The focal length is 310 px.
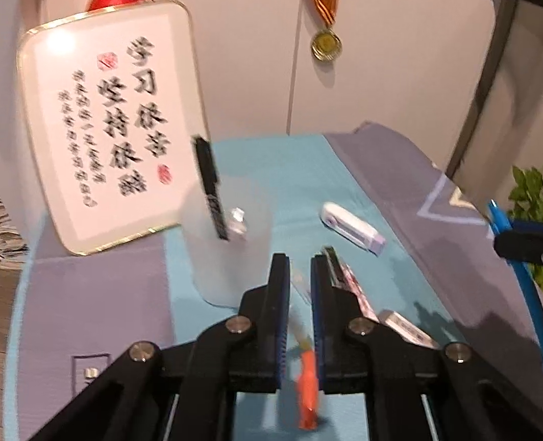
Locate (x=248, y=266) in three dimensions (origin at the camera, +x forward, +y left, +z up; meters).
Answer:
(0.229, 0.017, -0.034)

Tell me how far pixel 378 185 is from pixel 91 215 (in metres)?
0.36

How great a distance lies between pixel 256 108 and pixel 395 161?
330mm

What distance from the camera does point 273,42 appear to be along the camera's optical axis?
1.771 feet

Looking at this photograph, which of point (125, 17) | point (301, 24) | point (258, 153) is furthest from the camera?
point (301, 24)

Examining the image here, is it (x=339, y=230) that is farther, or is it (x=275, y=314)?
(x=339, y=230)

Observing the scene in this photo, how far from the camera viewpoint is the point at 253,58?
0.56 meters

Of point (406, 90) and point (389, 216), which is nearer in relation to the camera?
point (389, 216)

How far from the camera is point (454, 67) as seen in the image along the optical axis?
0.63 m

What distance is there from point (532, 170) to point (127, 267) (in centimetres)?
69.9

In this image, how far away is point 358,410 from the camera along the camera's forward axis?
0.21 m

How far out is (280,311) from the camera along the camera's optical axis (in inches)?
3.50

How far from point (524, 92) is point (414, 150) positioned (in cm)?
50.4

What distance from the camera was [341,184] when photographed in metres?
0.40

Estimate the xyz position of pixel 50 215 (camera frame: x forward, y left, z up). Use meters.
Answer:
(0.265, 0.230, -0.002)

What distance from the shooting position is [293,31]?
0.53 metres

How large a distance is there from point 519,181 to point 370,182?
0.40m

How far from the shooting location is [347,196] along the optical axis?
1.269 feet

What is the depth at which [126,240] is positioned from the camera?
0.31 metres

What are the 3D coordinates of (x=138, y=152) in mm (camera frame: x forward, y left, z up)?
(294, 138, 66)

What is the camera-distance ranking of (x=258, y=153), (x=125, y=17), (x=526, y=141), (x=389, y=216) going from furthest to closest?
(x=526, y=141) → (x=258, y=153) → (x=389, y=216) → (x=125, y=17)

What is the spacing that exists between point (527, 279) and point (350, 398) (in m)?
0.16

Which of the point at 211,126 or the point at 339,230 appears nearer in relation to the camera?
the point at 339,230
